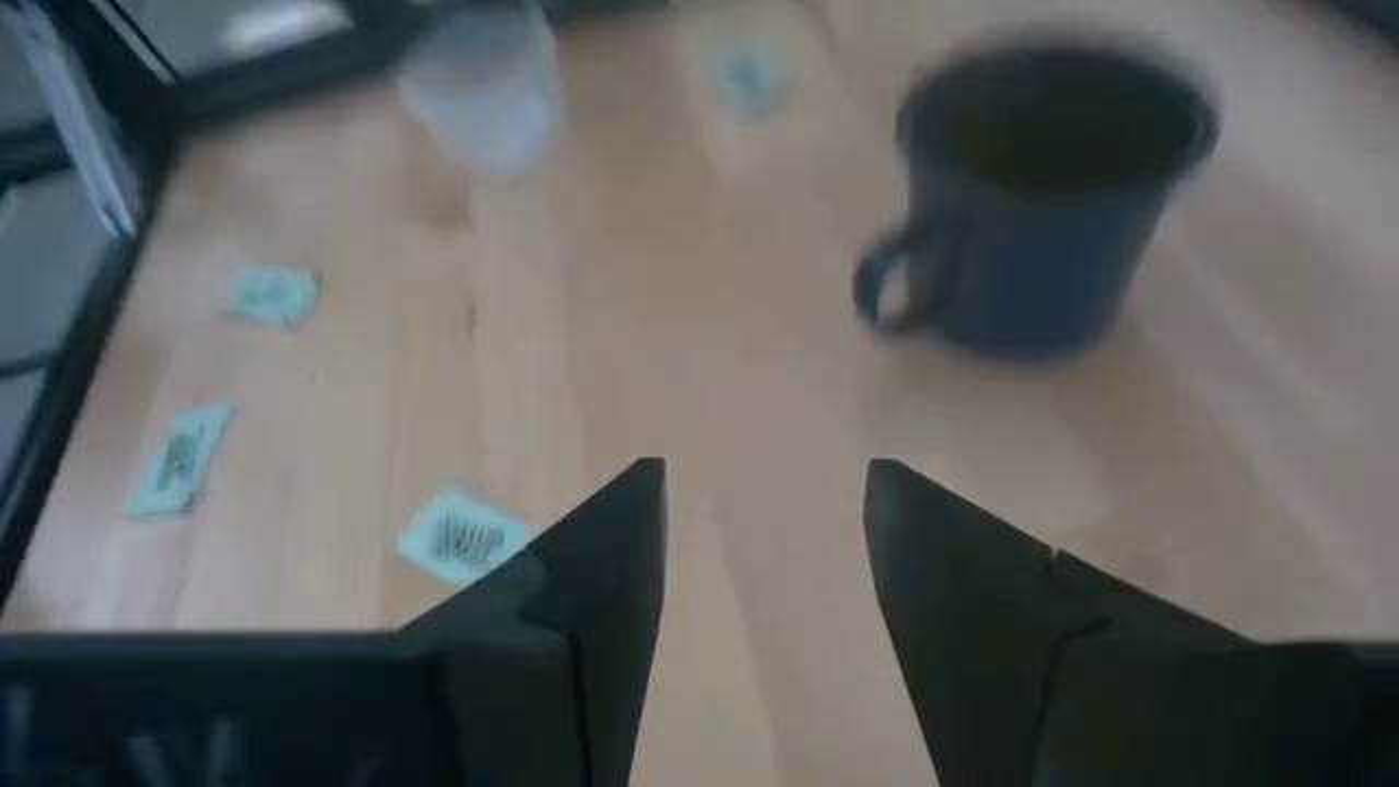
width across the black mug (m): 0.084
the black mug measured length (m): 0.121
